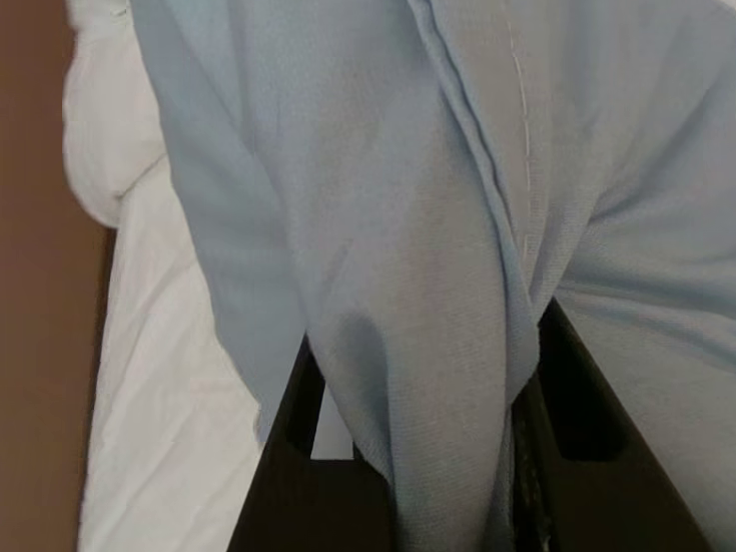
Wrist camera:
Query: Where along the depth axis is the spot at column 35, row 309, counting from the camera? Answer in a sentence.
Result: I'd estimate 179 centimeters.
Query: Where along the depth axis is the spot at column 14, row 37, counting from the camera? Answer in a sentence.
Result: I'd estimate 204 centimeters.
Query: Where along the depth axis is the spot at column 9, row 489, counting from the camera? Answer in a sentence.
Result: I'd estimate 157 centimeters.
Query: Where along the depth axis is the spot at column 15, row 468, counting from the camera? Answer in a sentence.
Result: I'd estimate 160 centimeters.
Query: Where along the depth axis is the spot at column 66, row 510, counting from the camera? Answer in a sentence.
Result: I'd estimate 166 centimeters.
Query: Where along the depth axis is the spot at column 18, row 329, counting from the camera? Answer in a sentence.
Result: I'd estimate 172 centimeters.
